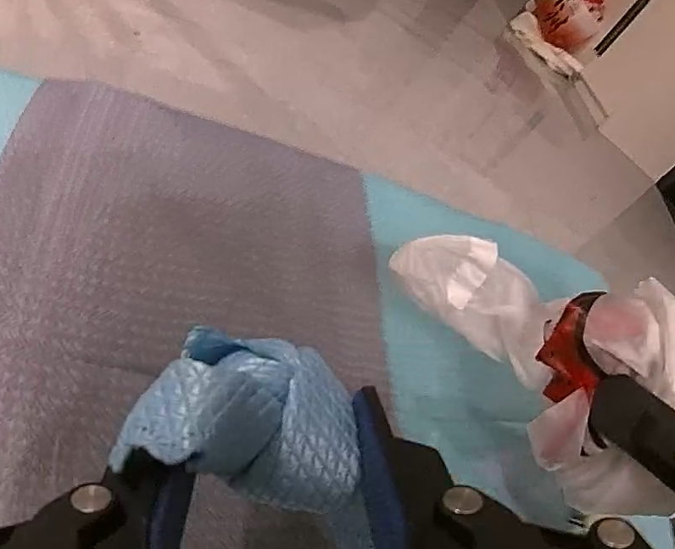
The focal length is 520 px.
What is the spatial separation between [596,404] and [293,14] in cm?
113.2

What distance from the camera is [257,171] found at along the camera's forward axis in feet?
0.73

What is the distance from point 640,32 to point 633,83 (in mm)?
261

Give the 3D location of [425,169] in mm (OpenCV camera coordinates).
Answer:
(167, -196, 955)

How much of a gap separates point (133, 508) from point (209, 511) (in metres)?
0.07

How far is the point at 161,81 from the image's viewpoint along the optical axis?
72.0 cm

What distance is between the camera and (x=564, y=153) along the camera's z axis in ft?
4.84

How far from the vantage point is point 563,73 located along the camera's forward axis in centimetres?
212.4

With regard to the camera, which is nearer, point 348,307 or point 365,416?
point 365,416

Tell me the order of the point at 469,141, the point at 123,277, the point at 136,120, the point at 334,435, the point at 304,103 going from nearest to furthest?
the point at 334,435 < the point at 123,277 < the point at 136,120 < the point at 304,103 < the point at 469,141

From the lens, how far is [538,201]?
1162mm

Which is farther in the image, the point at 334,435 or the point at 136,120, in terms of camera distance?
the point at 136,120

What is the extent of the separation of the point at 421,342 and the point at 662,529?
0.707ft

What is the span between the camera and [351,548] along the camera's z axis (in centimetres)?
12.4

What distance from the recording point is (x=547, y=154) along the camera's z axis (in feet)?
4.54

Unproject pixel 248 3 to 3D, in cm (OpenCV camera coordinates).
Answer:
(-17.8, -58.0, 99.4)

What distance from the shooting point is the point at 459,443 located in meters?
0.20
